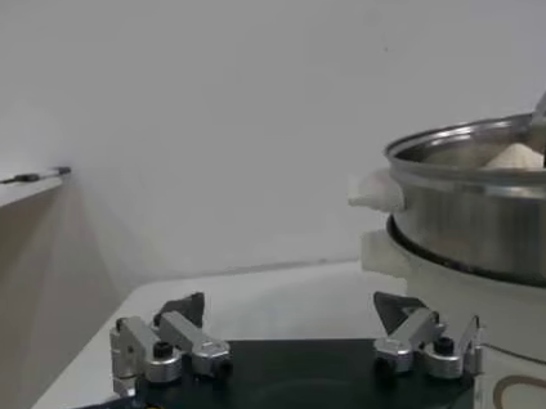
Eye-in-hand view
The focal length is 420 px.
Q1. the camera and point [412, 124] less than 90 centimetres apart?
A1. Yes

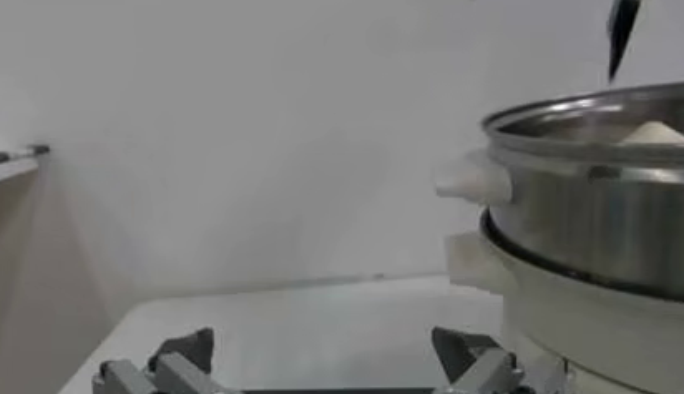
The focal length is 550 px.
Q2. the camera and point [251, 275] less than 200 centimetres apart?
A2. Yes

